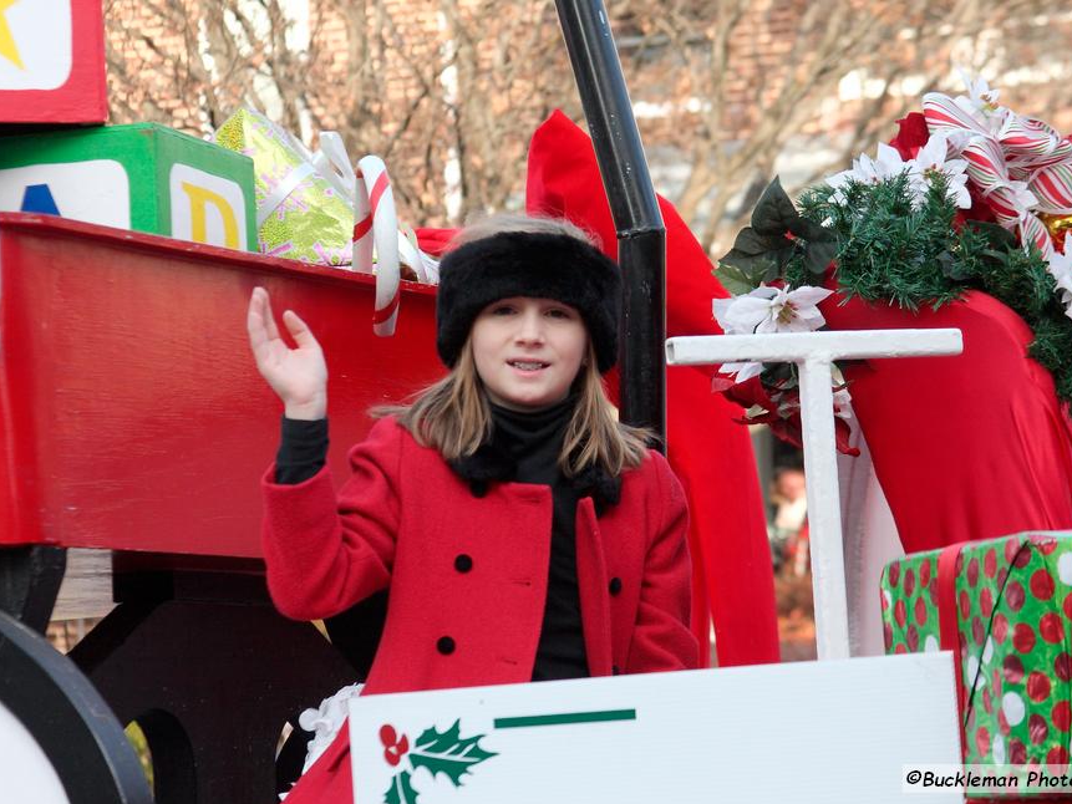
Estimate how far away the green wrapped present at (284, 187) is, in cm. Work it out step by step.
Edge pixels: (252, 107), (314, 263)
Real span ≈ 33.4 cm
Span in pixels = √((314 - 252)² + (263 - 107)²) = 168 px
Focal length ≈ 3510 px
Distance = focal length · real span / span in pixels = 3510 · 33.4 / 168 = 697.8 cm
